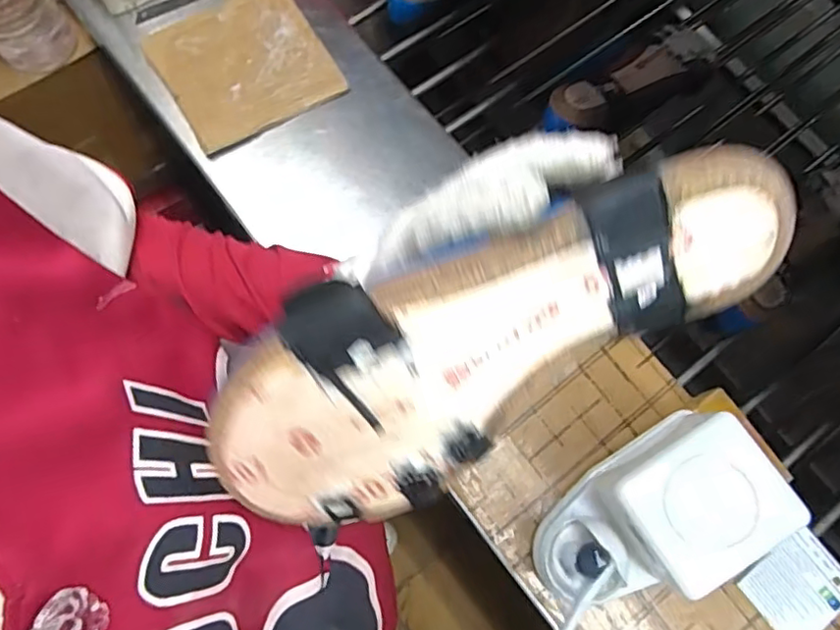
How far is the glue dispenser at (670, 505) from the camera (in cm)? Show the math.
Edge pixels: (557, 598), (761, 449)
Actual span ~ 20.4 cm
Span in the image = sqrt((761 - 557)**2 + (598 - 449)**2) = 253 px
Focal length ~ 590 px
Distance = focal length * actual span / span in the image = 590 * 20.4 / 253 = 47.6 cm
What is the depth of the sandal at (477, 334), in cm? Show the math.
Edge pixels: (223, 487), (774, 157)
Actual span ~ 23.3 cm
Span in the image = sqrt((774 - 223)**2 + (487 - 157)**2) = 642 px
Distance = focal length * actual span / span in the image = 590 * 23.3 / 642 = 21.4 cm
